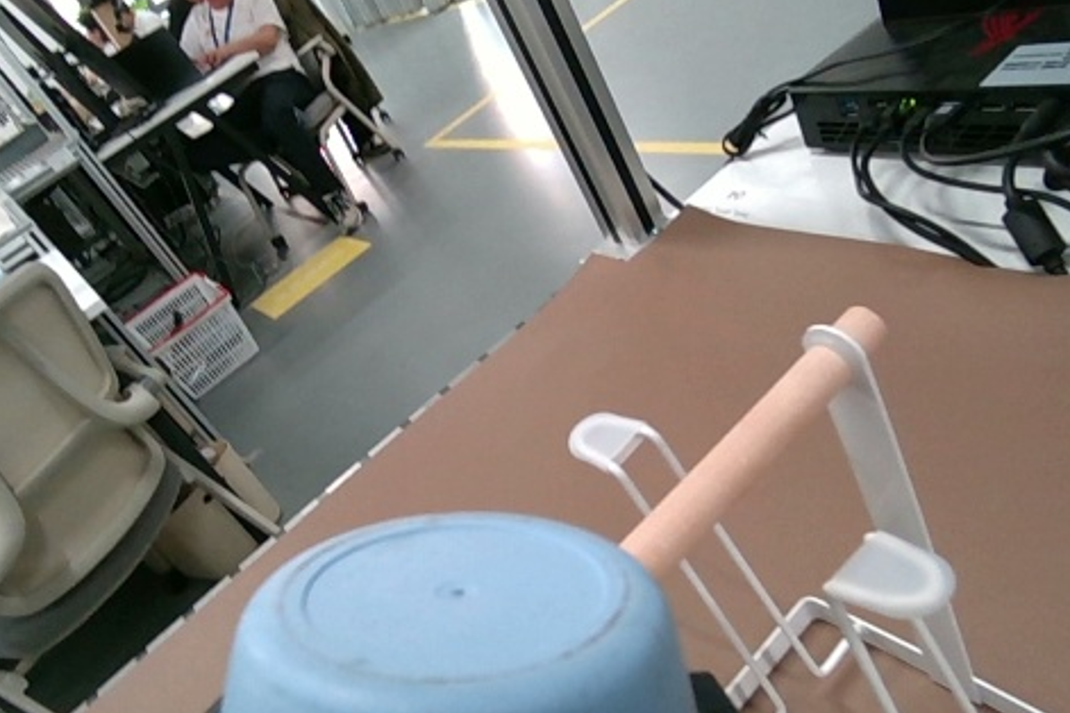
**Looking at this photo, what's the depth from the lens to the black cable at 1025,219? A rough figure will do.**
49 cm

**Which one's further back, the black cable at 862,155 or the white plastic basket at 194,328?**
the white plastic basket

